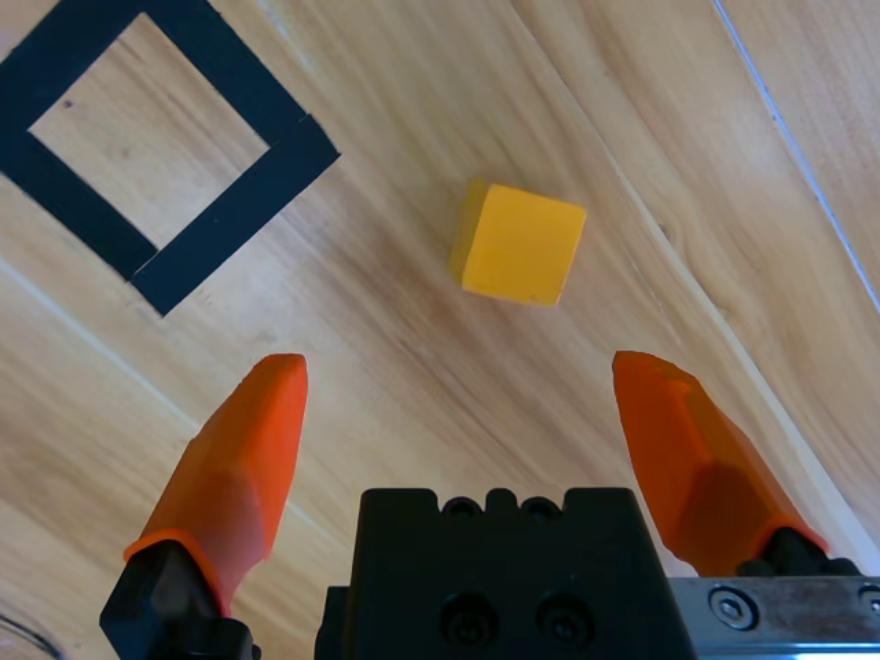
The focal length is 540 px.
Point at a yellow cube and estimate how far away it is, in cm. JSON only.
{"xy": [517, 239], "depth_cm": 19.4}
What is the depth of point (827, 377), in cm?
27.8
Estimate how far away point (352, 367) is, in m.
0.246
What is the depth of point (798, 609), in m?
0.075
